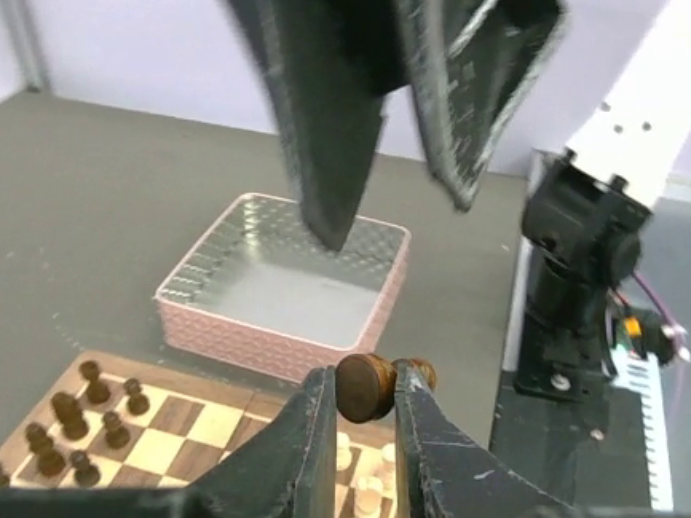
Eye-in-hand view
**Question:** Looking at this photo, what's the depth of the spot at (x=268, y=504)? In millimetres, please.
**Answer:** 70 mm.

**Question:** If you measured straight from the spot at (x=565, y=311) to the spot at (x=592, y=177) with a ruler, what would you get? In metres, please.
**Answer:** 0.120 m.

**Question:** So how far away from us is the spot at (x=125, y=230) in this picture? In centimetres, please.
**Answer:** 64.9 cm.

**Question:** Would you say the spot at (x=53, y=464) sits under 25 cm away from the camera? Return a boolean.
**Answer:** False

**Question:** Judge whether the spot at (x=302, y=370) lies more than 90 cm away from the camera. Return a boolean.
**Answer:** False

